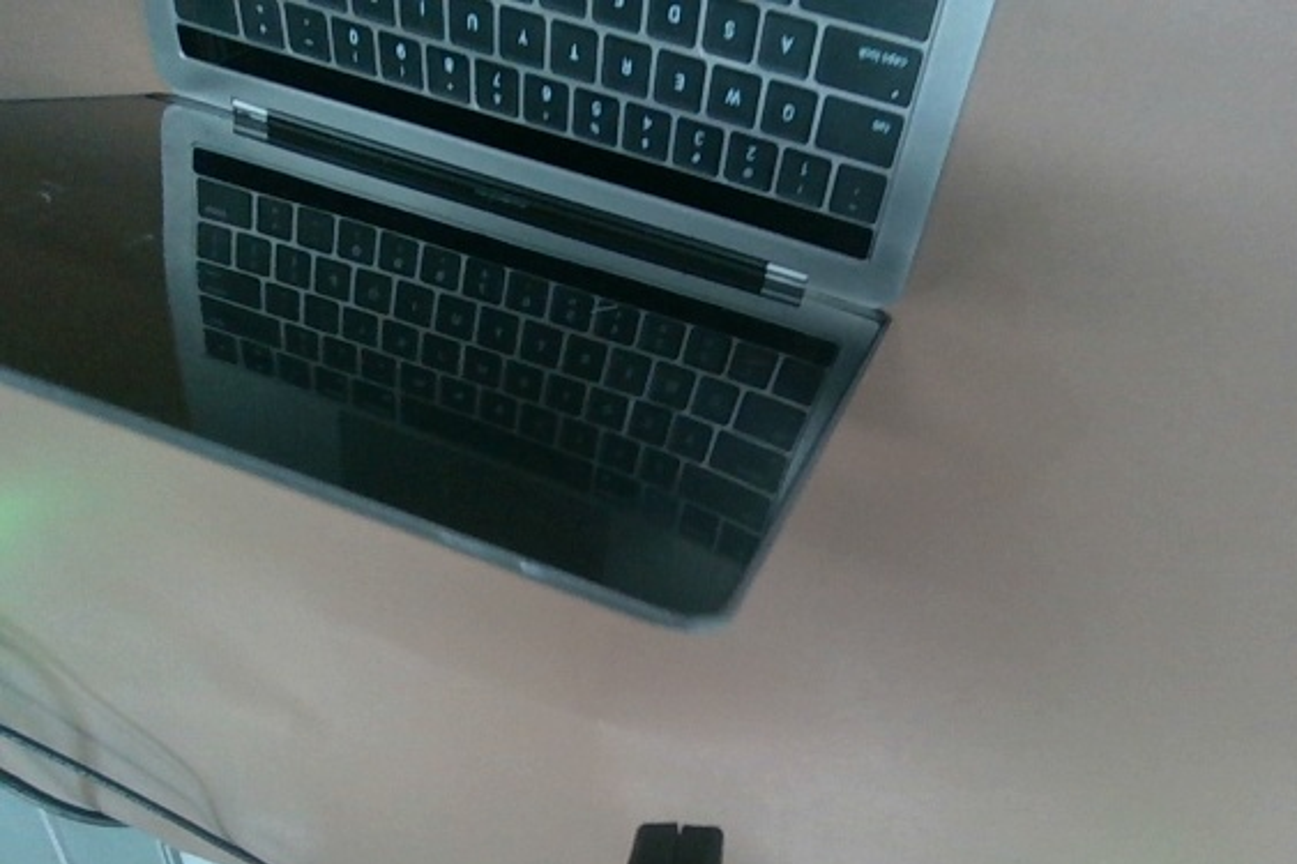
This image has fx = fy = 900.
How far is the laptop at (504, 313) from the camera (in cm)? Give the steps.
Real span ≈ 21.9 cm
Endpoints: (173, 313), (883, 313)
Apparent span = 883 - 173 = 710 px
Depth = focal length * real span / apparent span = 900 * 21.9 / 710 = 27.8 cm
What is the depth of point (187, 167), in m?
0.314
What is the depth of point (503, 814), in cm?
55.3
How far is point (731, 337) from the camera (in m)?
0.292
